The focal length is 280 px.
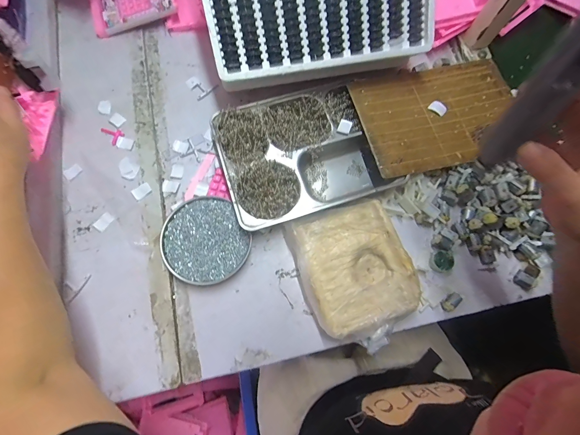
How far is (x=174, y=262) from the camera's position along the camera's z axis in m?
0.429

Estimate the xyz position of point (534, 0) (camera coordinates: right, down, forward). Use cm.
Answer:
(51.1, -45.3, 59.4)

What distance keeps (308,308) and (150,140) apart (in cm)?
39.2

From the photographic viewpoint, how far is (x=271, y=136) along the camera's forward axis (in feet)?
1.539

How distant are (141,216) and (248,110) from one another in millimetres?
250

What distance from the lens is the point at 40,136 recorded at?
0.419 m

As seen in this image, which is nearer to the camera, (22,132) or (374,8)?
(22,132)

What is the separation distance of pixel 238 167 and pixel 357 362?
0.382 meters

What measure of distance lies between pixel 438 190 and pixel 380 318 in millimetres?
248

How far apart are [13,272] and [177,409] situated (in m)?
0.539

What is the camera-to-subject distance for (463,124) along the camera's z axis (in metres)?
0.493

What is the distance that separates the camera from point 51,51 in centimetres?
52.9

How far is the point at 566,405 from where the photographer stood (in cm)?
6.3

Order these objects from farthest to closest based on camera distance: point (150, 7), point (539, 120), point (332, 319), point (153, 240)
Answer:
point (150, 7) > point (153, 240) > point (332, 319) > point (539, 120)

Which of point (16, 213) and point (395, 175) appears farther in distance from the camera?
point (395, 175)

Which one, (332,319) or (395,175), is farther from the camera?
(395,175)

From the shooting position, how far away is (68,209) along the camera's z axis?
46.6 centimetres

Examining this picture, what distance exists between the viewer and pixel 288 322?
0.430m

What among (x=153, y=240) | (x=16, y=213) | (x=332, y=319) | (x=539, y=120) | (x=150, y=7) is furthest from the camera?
(x=150, y=7)

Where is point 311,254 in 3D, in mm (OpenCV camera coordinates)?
(32, 56, 432)

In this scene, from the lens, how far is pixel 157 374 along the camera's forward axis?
1.305 feet

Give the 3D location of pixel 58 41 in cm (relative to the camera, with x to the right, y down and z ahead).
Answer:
(-44.0, -33.5, 54.0)

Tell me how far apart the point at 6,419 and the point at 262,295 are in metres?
0.286
